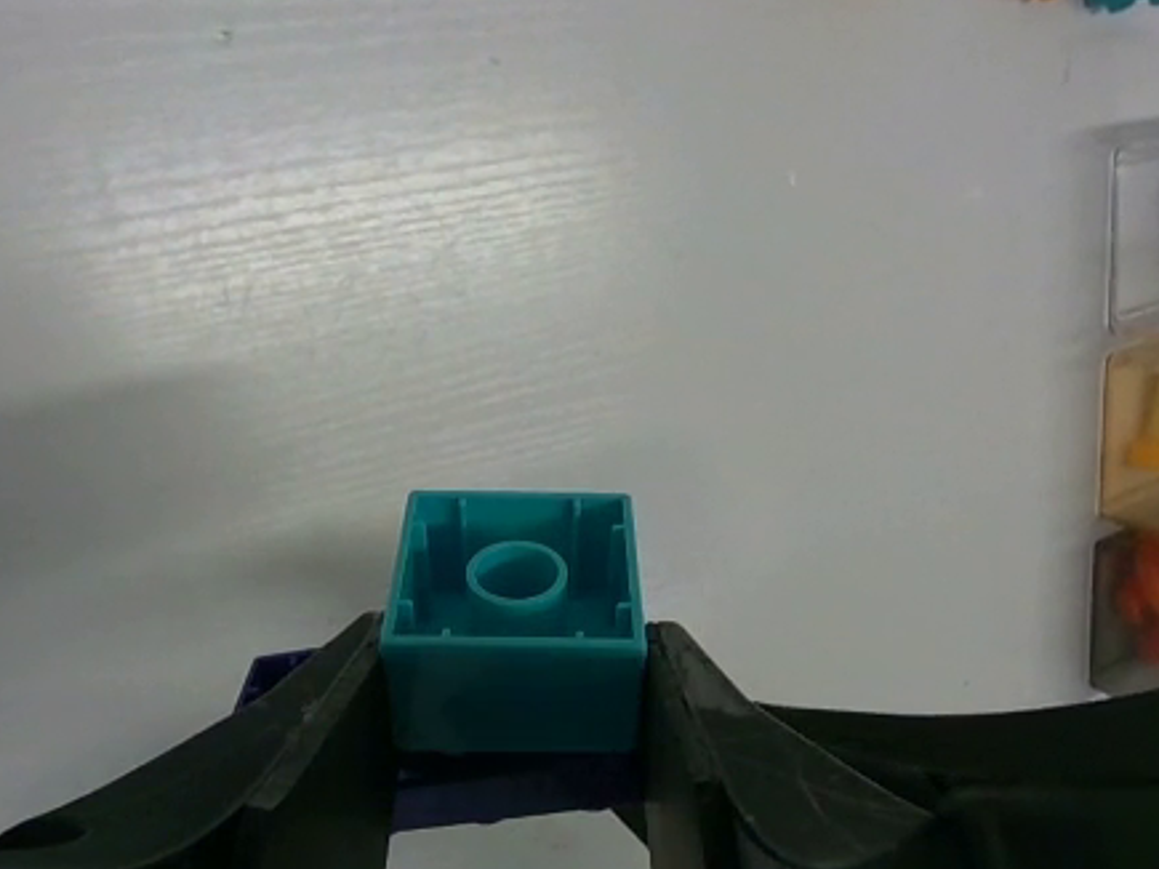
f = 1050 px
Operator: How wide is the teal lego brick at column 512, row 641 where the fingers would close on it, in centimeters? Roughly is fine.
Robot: 3 cm
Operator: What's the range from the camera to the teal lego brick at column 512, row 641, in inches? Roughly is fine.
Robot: 5 in
